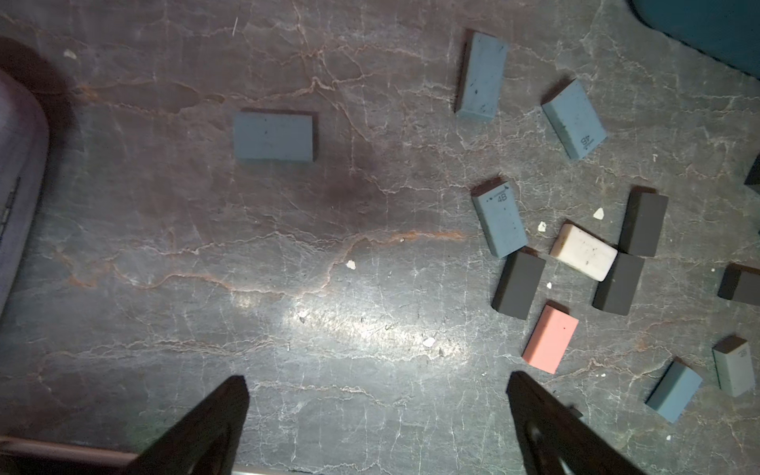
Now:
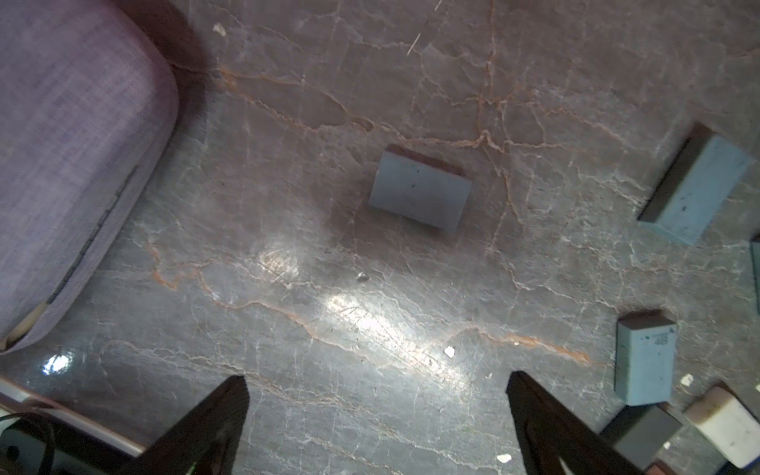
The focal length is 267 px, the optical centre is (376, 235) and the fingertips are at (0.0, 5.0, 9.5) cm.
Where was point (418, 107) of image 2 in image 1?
[255, 73]
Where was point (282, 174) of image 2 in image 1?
[160, 158]
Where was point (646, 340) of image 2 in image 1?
[490, 201]
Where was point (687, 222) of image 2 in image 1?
[482, 101]
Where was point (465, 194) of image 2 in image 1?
[310, 128]
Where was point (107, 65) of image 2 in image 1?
out of view
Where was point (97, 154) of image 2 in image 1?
out of view
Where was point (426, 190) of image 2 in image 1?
[278, 133]
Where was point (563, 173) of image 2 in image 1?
[386, 93]
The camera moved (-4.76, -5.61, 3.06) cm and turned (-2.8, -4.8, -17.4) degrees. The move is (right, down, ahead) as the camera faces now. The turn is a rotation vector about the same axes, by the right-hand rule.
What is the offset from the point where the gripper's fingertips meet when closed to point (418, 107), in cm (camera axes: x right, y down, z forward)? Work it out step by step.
In image 1: (255, 73)
Lens distortion: small
Without the rotation = (255, 73) rotated by (2.8, 4.8, 17.4) degrees = (333, 33)
Shift in x = 333 - 418 = -85 px
Pixels from centre = 333 - 376 = -43 px
Depth = (focal length · move right - pixels from centre · move ahead) / shift = (267 · (-4.76) - (-43) · 3.06) / (-85) = (-1270.92 - (-131.58)) / (-85) = -1139.34 / (-85) = 13.4 cm
Right of the camera ≈ 2.1 cm
Down from the camera ≈ -6.0 cm
From the fingertips = (right, down, depth) - fingertips = (2.1, -6.0, 13.4) - (0.0, 5.0, 9.5) = (2.1, -11.0, 3.9) cm
Would closing now pinch that exact spot? no
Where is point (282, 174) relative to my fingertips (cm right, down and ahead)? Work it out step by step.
In image 1: (160, 158)
Lens distortion: small
Without the rotation = (160, 158) rotated by (2.8, 4.8, 17.4) degrees = (223, 93)
Shift in y = 93 - 174 = -81 px
Pixels from centre = 93 - 235 = -142 px
Depth = (focal length · move down - pixels from centre · move ahead) / shift = (267 · (-5.61) - (-142) · 3.06) / (-81) = (-1497.87 - (-434.52)) / (-81) = -1063.35 / (-81) = 13.1 cm
Right of the camera ≈ -4.7 cm
Down from the camera ≈ -2.8 cm
From the fingertips = (right, down, depth) - fingertips = (-4.7, -2.8, 13.1) - (0.0, 5.0, 9.5) = (-4.7, -7.8, 3.6) cm
Would closing now pinch that exact spot? no
